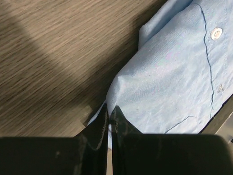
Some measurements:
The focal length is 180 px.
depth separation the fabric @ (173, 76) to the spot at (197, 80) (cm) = 3.8
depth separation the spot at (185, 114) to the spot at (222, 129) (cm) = 33.9
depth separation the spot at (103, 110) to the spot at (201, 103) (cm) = 13.7
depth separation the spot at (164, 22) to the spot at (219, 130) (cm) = 40.8
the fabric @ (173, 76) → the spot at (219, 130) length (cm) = 48.4
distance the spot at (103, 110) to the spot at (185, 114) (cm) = 16.3
